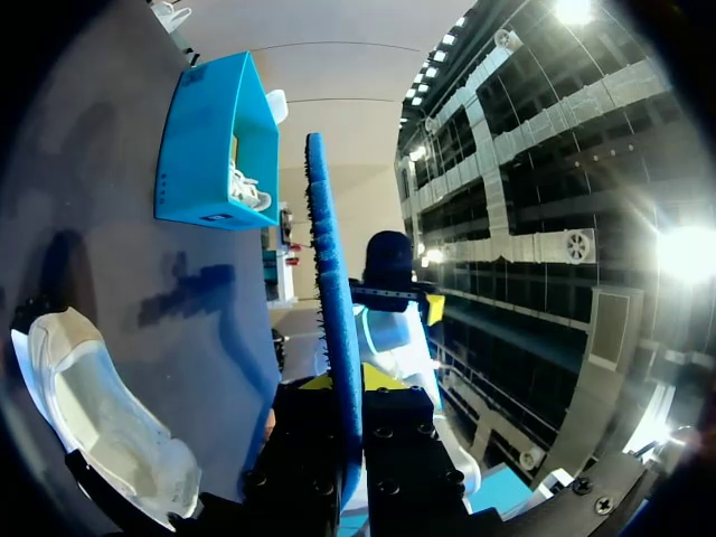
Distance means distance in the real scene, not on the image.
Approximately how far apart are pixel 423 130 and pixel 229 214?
7185 mm

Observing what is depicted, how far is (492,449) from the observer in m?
3.856

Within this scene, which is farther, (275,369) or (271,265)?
(271,265)

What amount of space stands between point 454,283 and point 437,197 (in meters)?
2.306

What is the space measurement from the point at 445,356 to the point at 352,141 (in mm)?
5917

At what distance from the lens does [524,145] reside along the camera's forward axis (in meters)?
2.912

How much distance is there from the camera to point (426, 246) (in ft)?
21.819

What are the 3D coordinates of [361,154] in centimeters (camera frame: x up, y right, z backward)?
(136.8, 7.4, -248.0)

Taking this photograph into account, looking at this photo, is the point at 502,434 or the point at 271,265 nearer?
the point at 271,265

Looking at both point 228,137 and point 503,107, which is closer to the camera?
point 228,137

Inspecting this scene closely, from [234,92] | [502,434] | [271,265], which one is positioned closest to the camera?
[234,92]

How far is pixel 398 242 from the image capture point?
1.071 feet

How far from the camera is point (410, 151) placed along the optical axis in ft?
21.116

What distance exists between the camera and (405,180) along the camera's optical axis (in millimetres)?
6811

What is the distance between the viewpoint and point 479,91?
135.87 inches

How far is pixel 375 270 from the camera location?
330 mm

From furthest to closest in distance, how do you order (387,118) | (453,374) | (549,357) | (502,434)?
(453,374)
(502,434)
(549,357)
(387,118)

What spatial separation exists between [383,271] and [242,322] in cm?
51.3

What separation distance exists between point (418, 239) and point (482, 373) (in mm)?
4216

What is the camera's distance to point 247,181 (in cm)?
44.5

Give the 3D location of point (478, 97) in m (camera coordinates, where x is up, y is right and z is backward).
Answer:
(3.826, 2.666, -3.550)

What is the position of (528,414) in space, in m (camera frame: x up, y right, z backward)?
(-2.790, 3.440, -3.124)

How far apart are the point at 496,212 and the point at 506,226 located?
0.379 m
